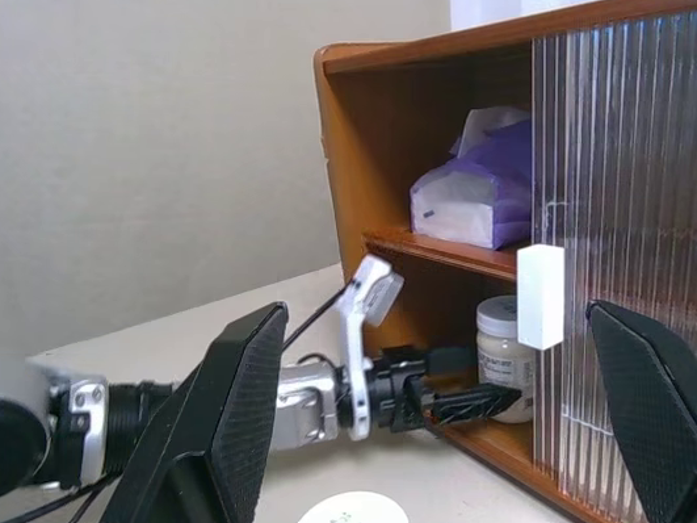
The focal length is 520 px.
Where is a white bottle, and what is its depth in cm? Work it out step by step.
Position in the image: (506, 362)
Opposite edges: (502, 296), (510, 422)
Size in pixels = √((510 - 502)² + (422 - 296)²) = 126 px
Physical size ≈ 9.3 cm
Distance from the camera = focal length × physical size / size in pixels = 520 × 9.3 / 126 = 38.4 cm
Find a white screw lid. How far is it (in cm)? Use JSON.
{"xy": [345, 519], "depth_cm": 24.8}
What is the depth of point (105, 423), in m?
0.300
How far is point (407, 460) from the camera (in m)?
0.395
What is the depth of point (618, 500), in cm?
29.5
